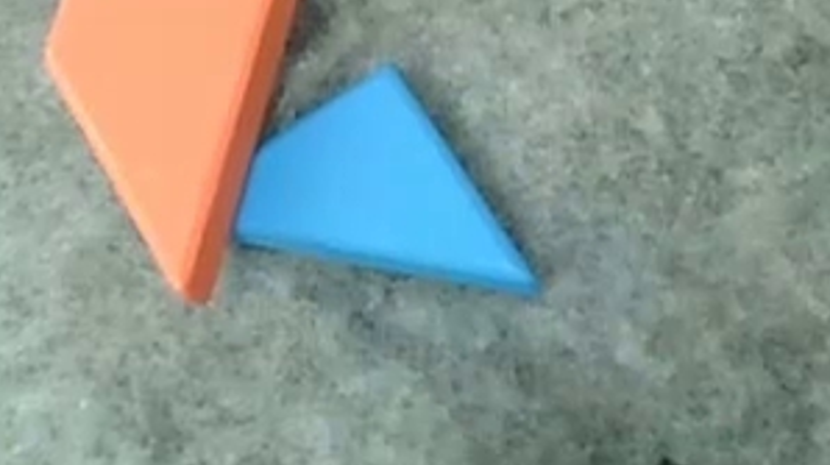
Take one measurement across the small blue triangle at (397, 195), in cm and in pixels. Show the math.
Real size ≈ 2.1 cm
Endpoints: (385, 267), (415, 100)
Size in pixels = √((415 − 385)² + (267 − 100)²) = 170 px
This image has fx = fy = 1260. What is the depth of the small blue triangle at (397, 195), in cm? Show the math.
Distance from the camera = focal length × real size ÷ size in pixels = 1260 × 2.1 ÷ 170 = 15.6 cm
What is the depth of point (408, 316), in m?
0.156
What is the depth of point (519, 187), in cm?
15.9
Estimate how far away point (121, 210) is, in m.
0.161
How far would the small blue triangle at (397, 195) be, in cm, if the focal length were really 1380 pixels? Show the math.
Distance from the camera = focal length × real size ÷ size in pixels = 1380 × 2.1 ÷ 170 = 17.0 cm
